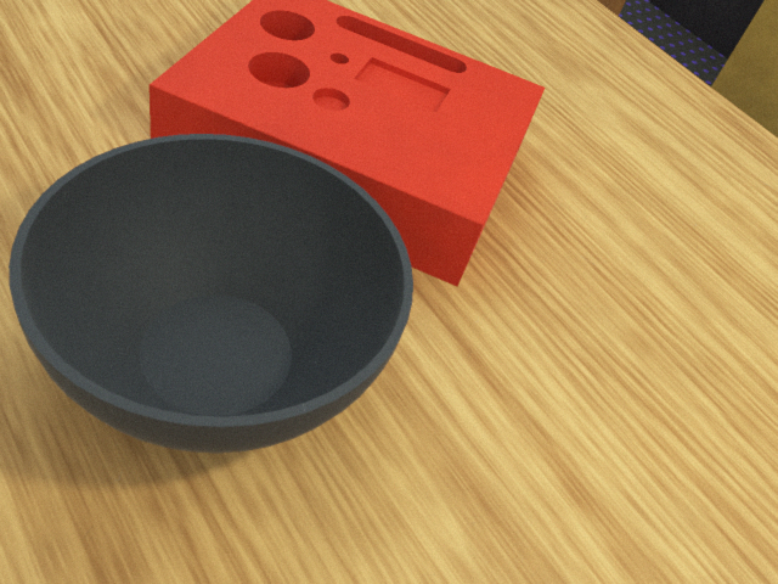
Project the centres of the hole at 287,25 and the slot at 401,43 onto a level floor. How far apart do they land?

0.08 metres

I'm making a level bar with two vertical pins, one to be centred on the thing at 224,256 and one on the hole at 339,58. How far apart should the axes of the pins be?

0.22 metres

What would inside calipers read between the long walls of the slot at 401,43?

0.02 metres

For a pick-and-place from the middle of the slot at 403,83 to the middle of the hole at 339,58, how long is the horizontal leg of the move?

0.05 metres

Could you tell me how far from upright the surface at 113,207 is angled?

21°

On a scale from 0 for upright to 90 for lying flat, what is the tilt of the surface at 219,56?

90°

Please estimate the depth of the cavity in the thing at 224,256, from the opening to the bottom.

0.07 metres

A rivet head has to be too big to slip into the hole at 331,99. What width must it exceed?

0.02 metres

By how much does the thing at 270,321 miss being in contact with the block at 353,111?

0.03 metres

